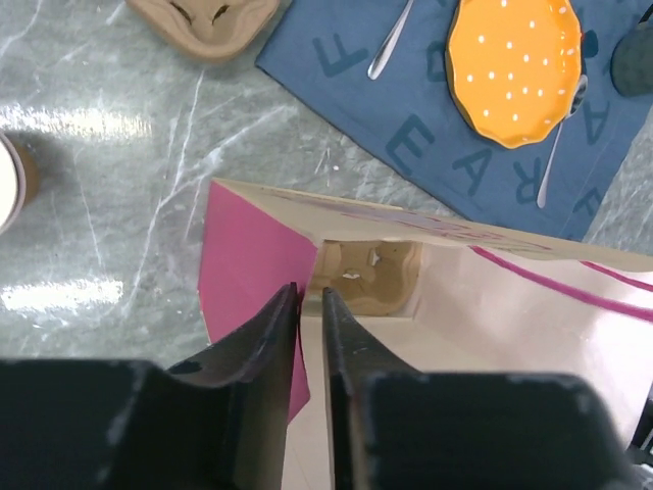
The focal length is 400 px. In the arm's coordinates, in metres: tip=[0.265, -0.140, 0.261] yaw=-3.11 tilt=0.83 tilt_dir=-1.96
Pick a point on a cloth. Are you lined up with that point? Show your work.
Cloth: pixel (402, 116)
Spot straight below the gripper: (210, 231)
Gap right in the image ~ 0.201 m
Gap up in the image ~ 0.119 m
Image right, in the arm's axes = (cos(yaw), sin(yaw)) = (cos(-3.11), sin(-3.11)) = (-1.000, -0.032)
Image up, in the arm's axes = (-sin(yaw), cos(yaw)) = (0.032, -1.000)
Move = gap right * image right + gap up * image up = 0.201 * (-1.000, -0.032) + 0.119 * (0.032, -1.000) = (-0.197, -0.125) m
Goal = tip + move = (0.265, -0.140) + (-0.197, -0.125) = (0.068, -0.265) m
Length of the move = sqrt((-0.197)**2 + (-0.125)**2) = 0.233 m
Lined up (within 0.02 m)? 0.233 >= 0.02, so no
